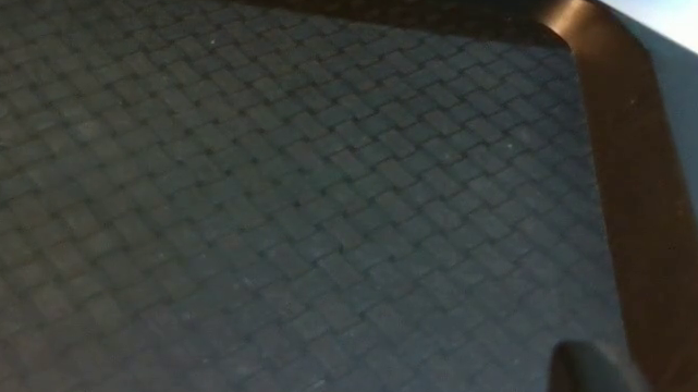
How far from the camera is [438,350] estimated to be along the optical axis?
25.5 centimetres

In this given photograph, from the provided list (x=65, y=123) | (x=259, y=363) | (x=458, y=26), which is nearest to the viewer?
(x=259, y=363)

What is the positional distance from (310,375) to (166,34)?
14.1cm

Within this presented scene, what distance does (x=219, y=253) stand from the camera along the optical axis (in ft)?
0.88

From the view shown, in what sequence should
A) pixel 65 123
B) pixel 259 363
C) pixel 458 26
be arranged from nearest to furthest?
pixel 259 363, pixel 65 123, pixel 458 26

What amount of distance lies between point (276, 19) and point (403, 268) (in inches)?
4.62

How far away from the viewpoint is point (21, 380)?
232 millimetres

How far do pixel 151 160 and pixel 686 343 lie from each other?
0.507ft

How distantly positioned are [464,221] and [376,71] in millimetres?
71

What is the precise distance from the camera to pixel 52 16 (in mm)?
330

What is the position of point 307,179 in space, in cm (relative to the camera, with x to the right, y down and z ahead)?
(-1.2, -0.5, 29.3)

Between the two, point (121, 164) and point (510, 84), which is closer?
point (121, 164)

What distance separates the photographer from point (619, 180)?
304 millimetres

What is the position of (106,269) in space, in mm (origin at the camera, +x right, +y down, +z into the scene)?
(-63, 19, 258)

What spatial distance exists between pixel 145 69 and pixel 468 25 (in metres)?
0.12

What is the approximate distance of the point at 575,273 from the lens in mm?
281

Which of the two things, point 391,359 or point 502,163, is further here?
point 502,163

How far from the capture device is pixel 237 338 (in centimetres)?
24.9

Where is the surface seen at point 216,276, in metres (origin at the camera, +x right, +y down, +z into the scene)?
(-0.035, 0.021, 0.262)

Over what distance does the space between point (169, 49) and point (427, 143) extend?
0.300 feet

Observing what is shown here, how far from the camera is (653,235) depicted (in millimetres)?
281

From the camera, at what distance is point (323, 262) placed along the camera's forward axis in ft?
0.89
